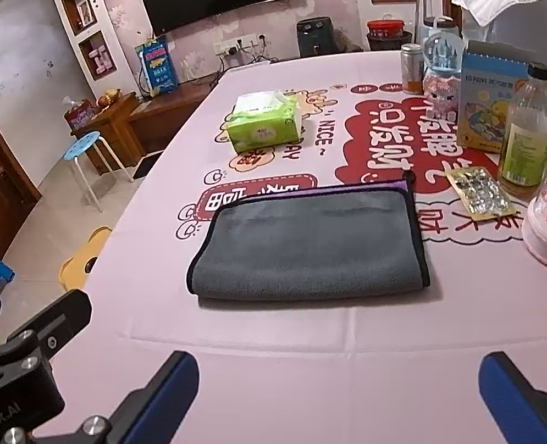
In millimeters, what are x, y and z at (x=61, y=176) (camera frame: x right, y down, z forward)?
(-2298, -536, 3066)

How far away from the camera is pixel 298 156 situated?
604 millimetres

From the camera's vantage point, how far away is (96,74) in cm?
243.7

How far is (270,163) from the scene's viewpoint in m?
0.61

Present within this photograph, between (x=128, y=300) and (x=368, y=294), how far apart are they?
0.36 m

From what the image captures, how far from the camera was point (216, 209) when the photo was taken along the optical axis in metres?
0.56

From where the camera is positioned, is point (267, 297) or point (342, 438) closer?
point (342, 438)

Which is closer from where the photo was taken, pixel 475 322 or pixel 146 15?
pixel 475 322

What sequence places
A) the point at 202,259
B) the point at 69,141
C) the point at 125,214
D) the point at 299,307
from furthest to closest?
1. the point at 69,141
2. the point at 125,214
3. the point at 202,259
4. the point at 299,307

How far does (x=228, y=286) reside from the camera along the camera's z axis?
407mm

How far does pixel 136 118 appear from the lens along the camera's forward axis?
7.789 ft

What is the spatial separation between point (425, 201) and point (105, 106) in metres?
2.68

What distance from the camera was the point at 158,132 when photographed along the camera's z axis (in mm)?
2435

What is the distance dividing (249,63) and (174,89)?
63.4 cm

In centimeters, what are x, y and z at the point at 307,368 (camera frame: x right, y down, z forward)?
(3.2, 15.4, 32.9)

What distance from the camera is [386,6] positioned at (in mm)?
1705

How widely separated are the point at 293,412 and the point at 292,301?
0.13 metres

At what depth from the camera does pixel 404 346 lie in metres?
0.31

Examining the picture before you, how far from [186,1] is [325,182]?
220.3 centimetres

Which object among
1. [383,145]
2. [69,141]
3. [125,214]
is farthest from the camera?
[69,141]

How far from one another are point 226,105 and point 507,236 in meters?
0.76

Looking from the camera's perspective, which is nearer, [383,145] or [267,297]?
[267,297]

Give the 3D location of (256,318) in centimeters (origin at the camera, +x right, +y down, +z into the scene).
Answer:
(-2.2, 11.5, 39.1)
